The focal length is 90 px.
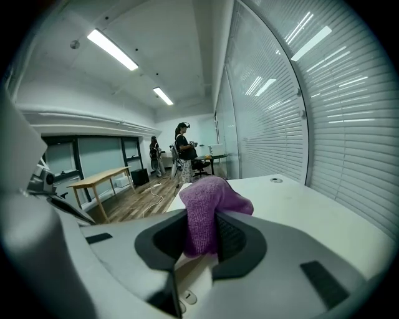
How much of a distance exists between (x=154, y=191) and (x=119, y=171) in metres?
1.018

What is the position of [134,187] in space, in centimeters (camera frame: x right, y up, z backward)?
(-214.3, -83.8, -264.2)

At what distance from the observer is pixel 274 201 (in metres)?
0.273

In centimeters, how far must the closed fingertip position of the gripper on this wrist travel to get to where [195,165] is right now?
252.9

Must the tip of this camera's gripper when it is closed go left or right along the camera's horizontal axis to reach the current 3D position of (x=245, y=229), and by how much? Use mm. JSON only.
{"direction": "right", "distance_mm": 41}

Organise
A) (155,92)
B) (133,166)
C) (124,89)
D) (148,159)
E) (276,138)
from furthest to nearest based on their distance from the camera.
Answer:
1. (148,159)
2. (133,166)
3. (155,92)
4. (124,89)
5. (276,138)

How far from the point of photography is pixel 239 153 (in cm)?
136.1

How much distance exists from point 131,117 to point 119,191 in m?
2.658

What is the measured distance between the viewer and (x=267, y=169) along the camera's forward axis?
65.3 cm

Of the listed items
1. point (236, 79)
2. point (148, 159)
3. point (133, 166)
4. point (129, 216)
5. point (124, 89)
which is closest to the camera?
point (236, 79)

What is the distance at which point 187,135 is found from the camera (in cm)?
436.2

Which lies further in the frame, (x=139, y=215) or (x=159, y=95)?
(x=159, y=95)

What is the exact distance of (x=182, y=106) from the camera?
13.654ft

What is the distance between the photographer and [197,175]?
286.7cm

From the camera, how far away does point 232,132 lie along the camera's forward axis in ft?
5.165

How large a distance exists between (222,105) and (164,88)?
2.544m

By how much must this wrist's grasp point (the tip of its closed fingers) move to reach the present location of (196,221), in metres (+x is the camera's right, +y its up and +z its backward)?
(0.003, -0.003, 0.026)

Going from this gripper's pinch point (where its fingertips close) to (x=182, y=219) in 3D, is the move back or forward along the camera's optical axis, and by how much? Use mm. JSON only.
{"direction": "back", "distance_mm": 25}

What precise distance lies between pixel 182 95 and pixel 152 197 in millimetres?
4213

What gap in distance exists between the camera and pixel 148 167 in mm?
4041

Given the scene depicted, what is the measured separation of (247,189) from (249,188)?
0.50 inches

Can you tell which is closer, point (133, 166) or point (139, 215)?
point (139, 215)

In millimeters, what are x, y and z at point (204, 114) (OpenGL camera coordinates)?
(156, 2191, -4150)

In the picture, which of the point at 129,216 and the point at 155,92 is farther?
the point at 155,92

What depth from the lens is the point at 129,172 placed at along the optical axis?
305.9cm

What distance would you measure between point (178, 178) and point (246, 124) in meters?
2.361

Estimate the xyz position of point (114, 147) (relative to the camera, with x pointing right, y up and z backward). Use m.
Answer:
(-2.948, 0.463, -2.525)
